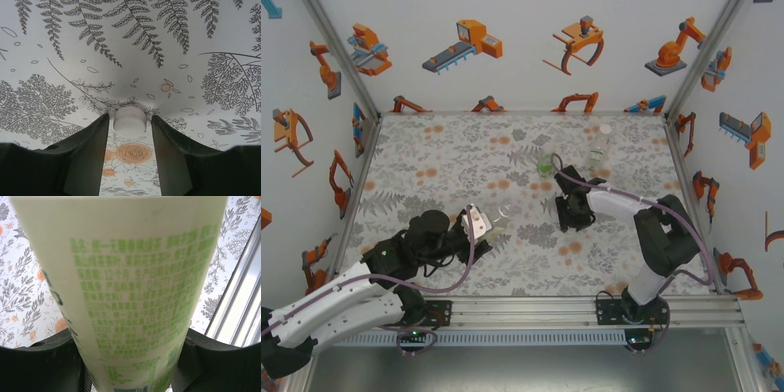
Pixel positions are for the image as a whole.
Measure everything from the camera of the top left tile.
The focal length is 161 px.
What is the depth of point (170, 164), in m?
0.080
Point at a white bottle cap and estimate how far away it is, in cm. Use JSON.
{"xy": [130, 120], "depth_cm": 13.8}
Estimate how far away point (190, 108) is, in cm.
14.1
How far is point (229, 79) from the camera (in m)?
0.122
